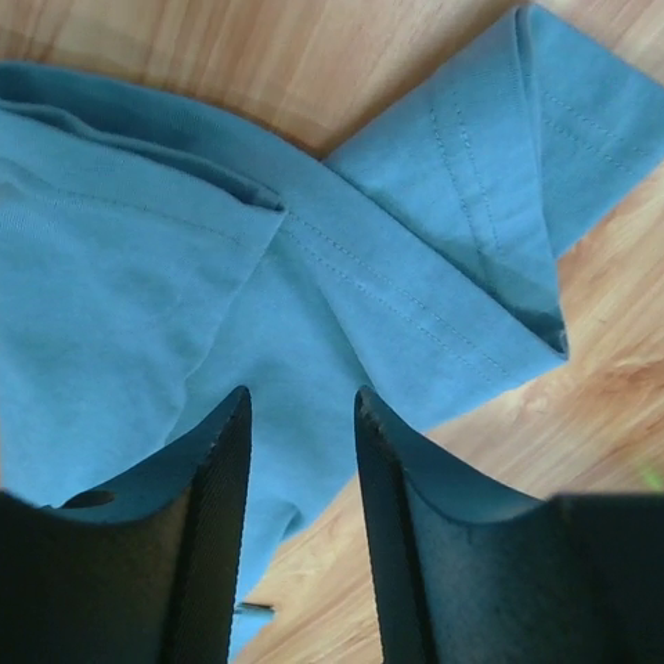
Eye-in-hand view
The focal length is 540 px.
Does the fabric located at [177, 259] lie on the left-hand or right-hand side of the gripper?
Left.
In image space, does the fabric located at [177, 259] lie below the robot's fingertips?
No.
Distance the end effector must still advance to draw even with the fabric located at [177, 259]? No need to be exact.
4 cm.
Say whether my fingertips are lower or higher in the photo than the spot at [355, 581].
Higher.
